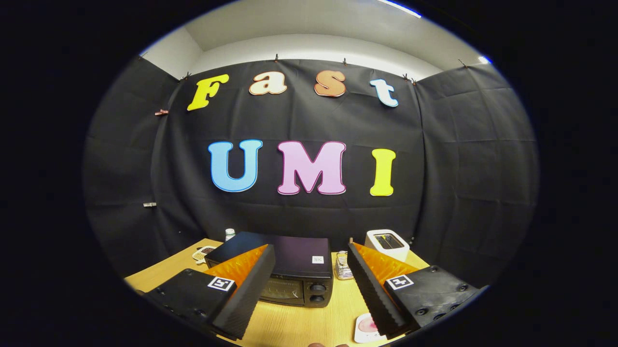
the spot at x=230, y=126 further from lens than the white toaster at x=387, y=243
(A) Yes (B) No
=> A
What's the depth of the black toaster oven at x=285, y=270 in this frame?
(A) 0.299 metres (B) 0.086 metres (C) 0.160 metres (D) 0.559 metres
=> A
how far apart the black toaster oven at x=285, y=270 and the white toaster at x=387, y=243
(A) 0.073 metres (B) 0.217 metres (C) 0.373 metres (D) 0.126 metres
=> C
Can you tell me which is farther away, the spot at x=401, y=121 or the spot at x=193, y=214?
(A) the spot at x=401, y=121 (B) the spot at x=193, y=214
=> A
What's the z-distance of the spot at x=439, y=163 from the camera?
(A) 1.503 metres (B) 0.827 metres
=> B
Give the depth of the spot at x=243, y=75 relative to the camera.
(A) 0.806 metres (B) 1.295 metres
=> A
